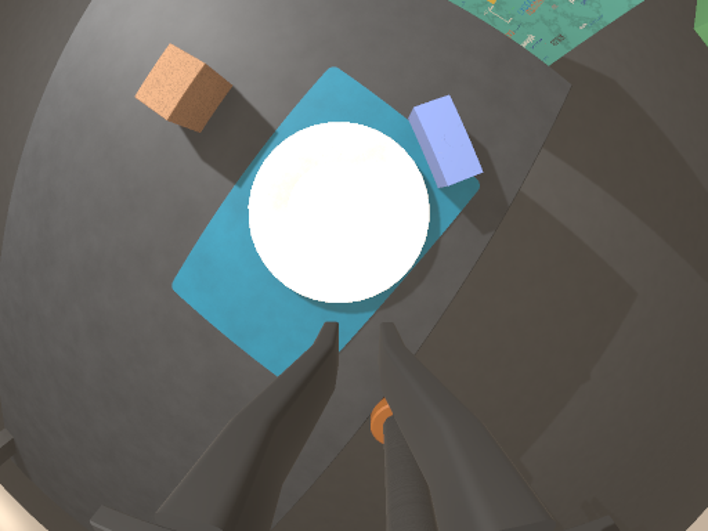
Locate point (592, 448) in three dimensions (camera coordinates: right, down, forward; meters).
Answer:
(1.214, 0.932, 1.267)

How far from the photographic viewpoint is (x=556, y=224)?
3.567 ft

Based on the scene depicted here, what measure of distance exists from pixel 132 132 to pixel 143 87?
12.9cm

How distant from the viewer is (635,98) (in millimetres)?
967

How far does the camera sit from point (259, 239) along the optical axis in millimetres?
432

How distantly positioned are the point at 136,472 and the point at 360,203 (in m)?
0.74

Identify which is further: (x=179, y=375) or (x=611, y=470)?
(x=611, y=470)

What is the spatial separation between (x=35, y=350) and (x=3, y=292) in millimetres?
166

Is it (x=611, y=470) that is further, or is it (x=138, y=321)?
(x=611, y=470)

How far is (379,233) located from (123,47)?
532 mm

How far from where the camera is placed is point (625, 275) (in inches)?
43.55

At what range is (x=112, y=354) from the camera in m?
0.50

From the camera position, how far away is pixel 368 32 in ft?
1.29

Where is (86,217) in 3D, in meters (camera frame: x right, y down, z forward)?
(-0.457, -0.082, 0.456)

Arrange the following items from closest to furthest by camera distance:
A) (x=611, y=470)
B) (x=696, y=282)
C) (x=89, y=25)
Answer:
(x=89, y=25)
(x=696, y=282)
(x=611, y=470)

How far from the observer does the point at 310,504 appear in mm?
1369

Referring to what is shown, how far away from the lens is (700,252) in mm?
1062

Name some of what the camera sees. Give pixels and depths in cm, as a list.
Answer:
- box [183, 89]: 33.0 cm
- plate [339, 212]: 43.4 cm
- block [444, 141]: 36.2 cm
